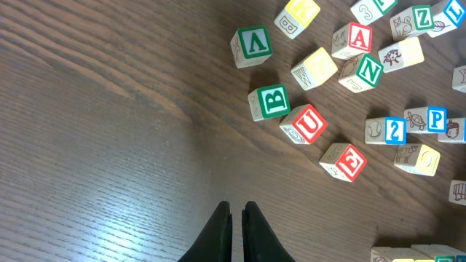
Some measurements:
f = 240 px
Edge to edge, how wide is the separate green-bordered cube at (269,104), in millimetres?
39 mm
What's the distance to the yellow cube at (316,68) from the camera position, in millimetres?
242 mm
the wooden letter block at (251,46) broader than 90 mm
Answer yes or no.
no
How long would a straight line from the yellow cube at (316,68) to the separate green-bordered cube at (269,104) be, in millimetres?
64 mm
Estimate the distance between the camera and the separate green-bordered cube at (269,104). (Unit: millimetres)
229 mm
